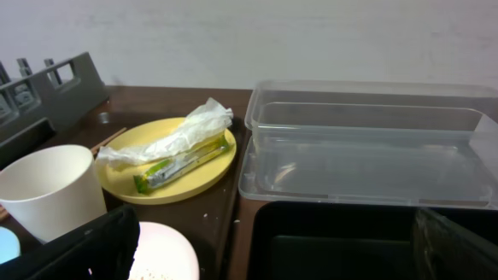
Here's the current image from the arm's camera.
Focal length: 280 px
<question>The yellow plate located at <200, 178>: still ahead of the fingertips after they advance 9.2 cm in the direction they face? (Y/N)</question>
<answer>Y.</answer>
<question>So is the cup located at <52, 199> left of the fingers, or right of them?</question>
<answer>left</answer>
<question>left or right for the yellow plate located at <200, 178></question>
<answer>left</answer>
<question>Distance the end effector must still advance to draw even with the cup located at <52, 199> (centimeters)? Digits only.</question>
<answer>10.8</answer>
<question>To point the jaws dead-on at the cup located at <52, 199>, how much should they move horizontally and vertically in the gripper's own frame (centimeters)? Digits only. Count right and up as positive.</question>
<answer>-18.0, -7.4</answer>
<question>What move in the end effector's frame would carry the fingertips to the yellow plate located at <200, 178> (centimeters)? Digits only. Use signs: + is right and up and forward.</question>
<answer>-9.3, -13.5, 22.7</answer>
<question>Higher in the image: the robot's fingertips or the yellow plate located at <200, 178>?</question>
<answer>The yellow plate located at <200, 178>.</answer>
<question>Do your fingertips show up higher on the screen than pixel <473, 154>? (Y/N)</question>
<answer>N.</answer>
